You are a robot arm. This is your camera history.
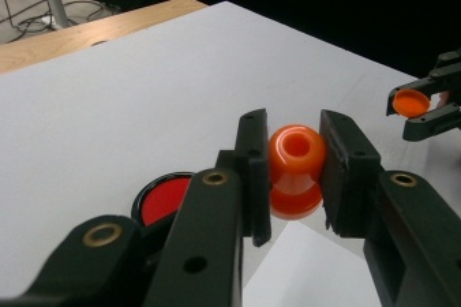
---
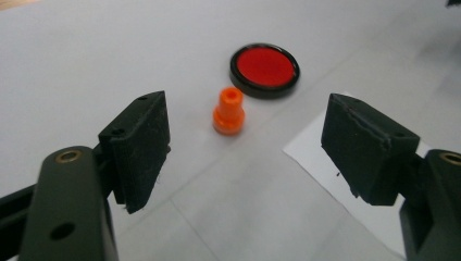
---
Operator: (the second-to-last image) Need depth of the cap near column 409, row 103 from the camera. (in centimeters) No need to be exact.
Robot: 23cm
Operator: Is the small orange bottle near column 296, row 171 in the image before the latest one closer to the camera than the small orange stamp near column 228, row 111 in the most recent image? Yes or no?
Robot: yes
